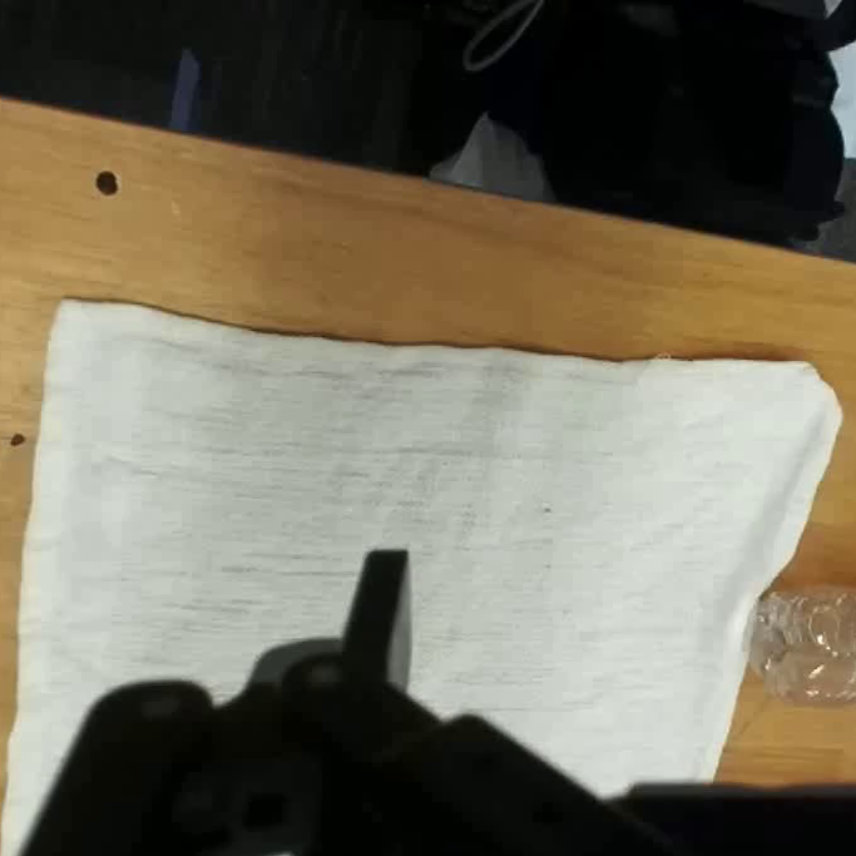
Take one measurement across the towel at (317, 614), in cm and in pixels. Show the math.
Physical size: about 38.9 cm
Edge pixels: (21, 589), (746, 651)
Size in the image = sqrt((746 - 21)^2 + (651 - 589)^2) = 728 px
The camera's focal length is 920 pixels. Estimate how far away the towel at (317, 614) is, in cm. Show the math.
Distance = focal length * physical size / size in the image = 920 * 38.9 / 728 = 49.2 cm
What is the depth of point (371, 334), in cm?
42.8
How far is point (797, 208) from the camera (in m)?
0.942
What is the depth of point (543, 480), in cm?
47.3
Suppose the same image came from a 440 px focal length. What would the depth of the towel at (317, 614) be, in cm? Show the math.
Distance = focal length * physical size / size in the image = 440 * 38.9 / 728 = 23.5 cm
